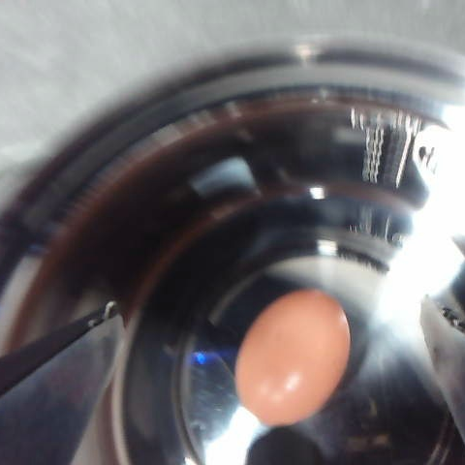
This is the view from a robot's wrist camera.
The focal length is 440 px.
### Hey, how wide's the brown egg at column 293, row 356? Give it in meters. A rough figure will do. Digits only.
0.04

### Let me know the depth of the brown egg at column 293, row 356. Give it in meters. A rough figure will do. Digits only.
0.17

